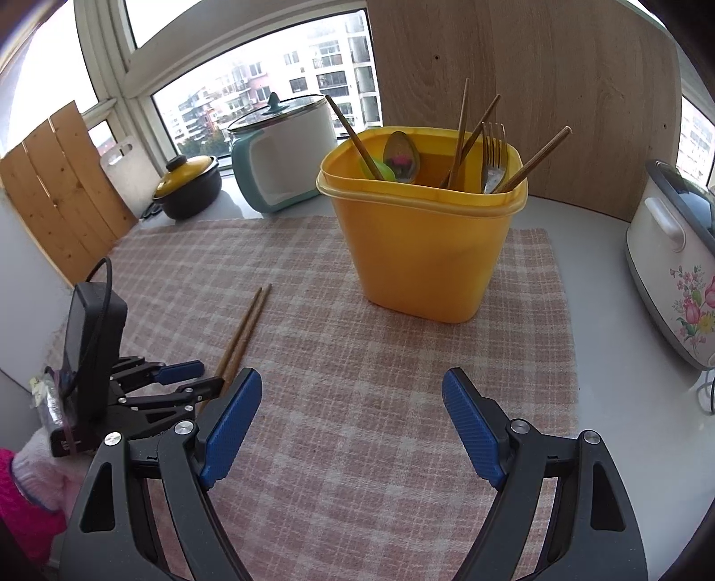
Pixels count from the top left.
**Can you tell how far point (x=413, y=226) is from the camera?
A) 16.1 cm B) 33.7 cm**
A)

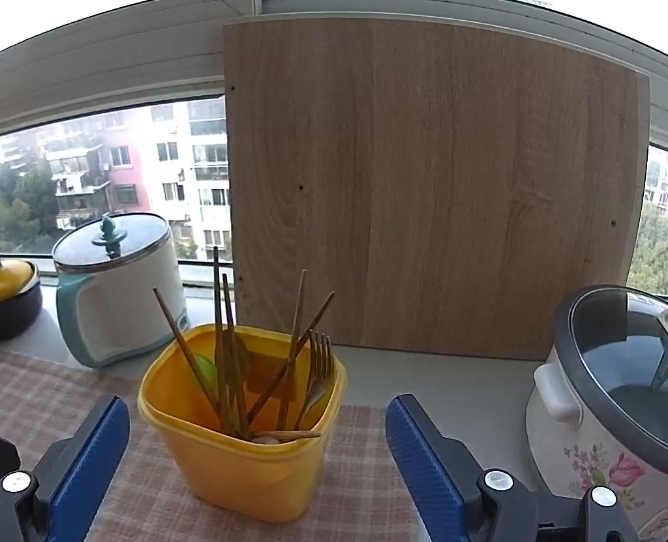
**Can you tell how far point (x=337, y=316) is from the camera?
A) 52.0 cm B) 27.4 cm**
A)

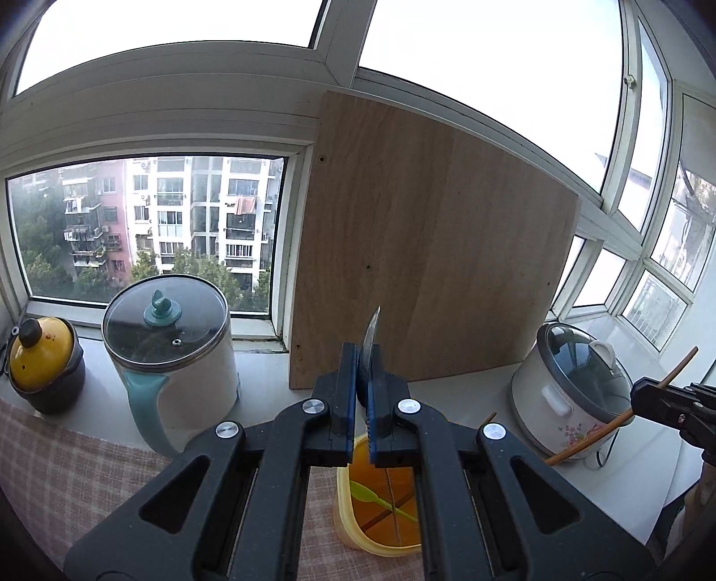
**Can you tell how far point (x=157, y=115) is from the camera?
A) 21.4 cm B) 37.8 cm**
A)

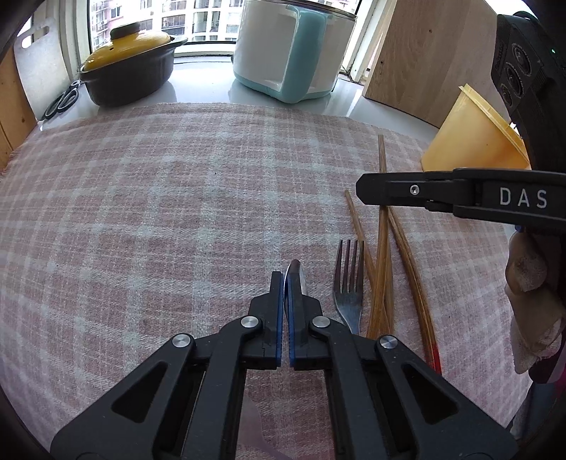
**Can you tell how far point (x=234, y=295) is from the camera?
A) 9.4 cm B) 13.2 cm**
B)

